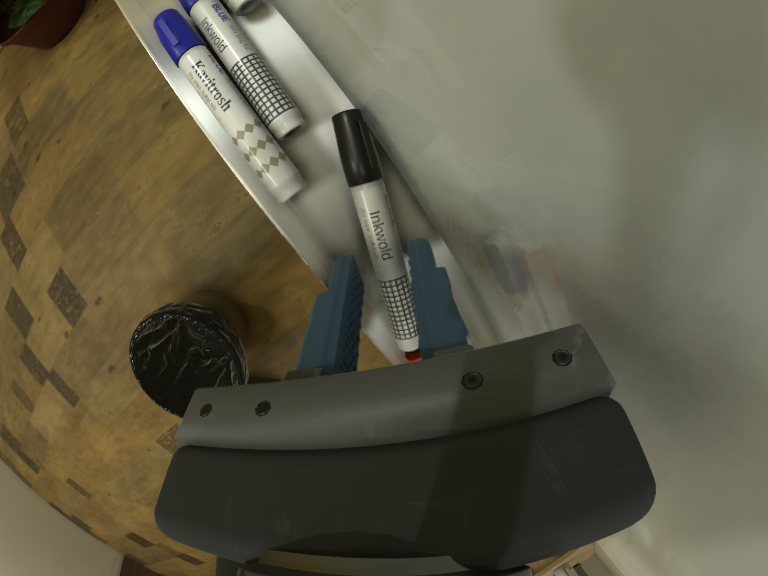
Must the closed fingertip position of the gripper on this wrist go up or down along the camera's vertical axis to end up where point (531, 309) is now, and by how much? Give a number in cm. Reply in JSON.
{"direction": "down", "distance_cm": 2.2}

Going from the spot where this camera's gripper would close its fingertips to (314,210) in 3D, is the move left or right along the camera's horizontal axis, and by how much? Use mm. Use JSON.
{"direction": "left", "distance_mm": 37}

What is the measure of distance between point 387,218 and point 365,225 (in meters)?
0.01

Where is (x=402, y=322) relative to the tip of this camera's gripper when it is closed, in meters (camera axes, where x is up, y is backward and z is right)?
(-0.032, -0.016, 0.010)

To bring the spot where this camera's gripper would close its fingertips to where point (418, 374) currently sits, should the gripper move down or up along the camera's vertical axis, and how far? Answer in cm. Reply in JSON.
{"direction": "down", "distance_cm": 3.1}

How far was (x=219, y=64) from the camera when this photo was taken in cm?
11.6

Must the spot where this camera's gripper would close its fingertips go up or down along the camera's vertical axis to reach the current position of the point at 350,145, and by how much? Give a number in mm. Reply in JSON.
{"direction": "up", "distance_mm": 55}

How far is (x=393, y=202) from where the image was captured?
16.5 centimetres

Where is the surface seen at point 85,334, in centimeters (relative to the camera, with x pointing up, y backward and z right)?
(-17.6, -75.3, -112.7)

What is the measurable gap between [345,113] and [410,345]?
0.429 feet

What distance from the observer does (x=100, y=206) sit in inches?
26.19

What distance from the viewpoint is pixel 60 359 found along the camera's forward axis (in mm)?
732

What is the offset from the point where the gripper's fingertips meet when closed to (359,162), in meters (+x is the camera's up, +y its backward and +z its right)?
(0.047, 0.018, -0.012)

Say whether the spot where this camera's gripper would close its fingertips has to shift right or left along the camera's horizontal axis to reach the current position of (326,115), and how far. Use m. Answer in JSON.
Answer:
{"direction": "left", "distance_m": 0.031}

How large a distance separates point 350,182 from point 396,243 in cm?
3.9

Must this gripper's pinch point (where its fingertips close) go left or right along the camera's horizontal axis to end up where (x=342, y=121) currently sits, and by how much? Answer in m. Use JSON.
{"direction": "left", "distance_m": 0.020}

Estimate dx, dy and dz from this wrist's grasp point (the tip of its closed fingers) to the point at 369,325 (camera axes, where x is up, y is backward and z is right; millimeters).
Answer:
(-34, -21, -9)

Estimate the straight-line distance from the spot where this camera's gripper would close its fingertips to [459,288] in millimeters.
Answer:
63

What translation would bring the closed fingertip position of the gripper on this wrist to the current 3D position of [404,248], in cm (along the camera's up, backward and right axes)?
(1.0, -2.1, 1.1)

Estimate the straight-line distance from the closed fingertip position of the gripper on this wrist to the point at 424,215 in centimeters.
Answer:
4.1
